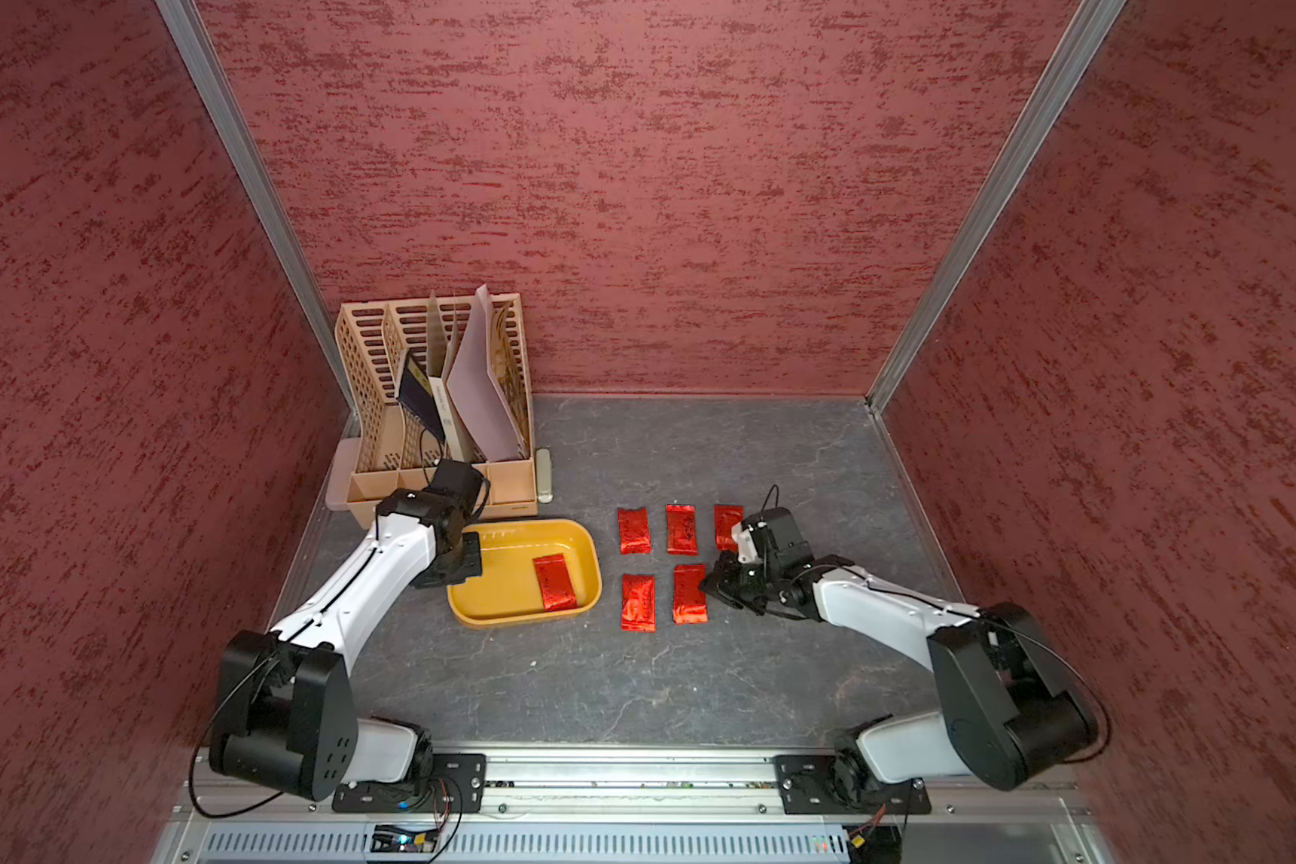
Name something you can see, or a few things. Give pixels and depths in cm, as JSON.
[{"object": "beige desk file organizer", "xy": [434, 383], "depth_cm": 84.1}, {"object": "brown cardboard sheet", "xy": [435, 328], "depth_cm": 101.3}, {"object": "dark blue booklet", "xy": [413, 395], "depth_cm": 99.9}]
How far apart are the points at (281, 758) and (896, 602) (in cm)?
57.0
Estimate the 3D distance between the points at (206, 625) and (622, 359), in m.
0.868
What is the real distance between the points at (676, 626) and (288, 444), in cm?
77.1
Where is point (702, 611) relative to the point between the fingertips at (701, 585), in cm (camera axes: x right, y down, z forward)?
-0.2, 3.6, -2.5
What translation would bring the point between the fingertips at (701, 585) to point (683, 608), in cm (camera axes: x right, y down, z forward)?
-3.3, 3.3, -1.8
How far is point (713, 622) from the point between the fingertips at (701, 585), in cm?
6.5
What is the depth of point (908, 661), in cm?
87.4
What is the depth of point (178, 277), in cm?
73.7
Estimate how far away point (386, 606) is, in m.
0.528
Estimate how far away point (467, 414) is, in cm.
90.5
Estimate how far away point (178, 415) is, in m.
0.736
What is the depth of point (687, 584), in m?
0.928
